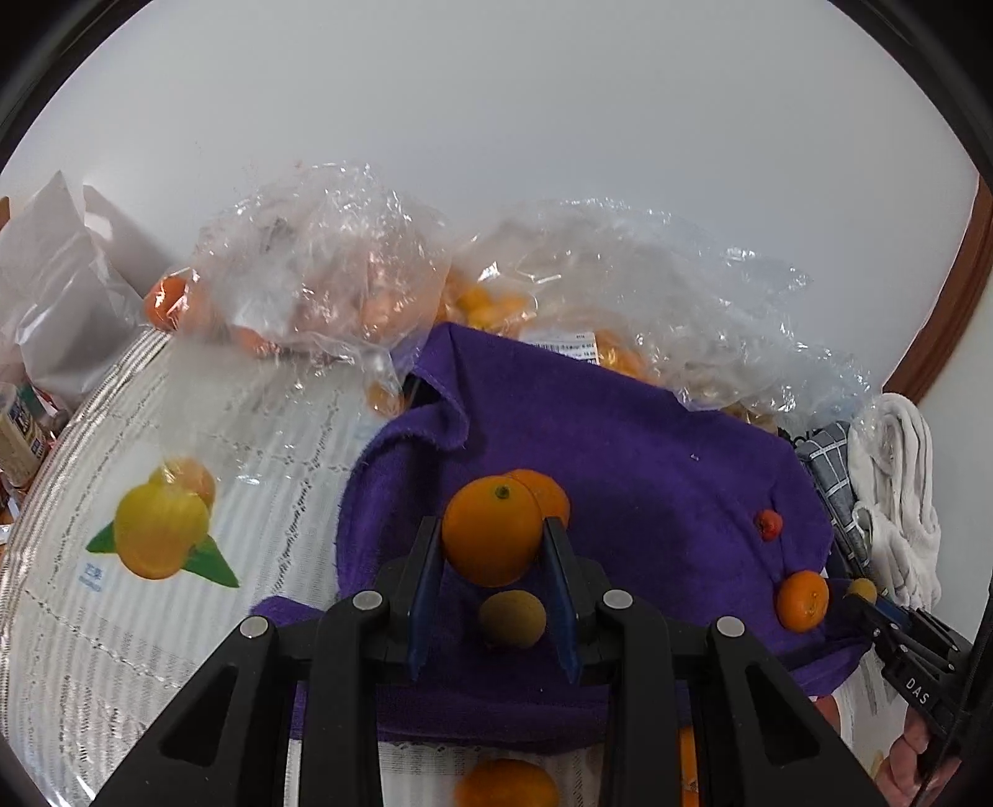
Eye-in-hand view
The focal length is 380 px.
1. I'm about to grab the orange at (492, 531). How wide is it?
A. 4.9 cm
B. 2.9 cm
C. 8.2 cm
B
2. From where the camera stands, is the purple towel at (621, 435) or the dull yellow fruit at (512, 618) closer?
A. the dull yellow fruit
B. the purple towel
A
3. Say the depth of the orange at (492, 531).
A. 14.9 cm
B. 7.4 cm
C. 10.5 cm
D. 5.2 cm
C
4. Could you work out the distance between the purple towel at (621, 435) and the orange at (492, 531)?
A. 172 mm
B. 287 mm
A
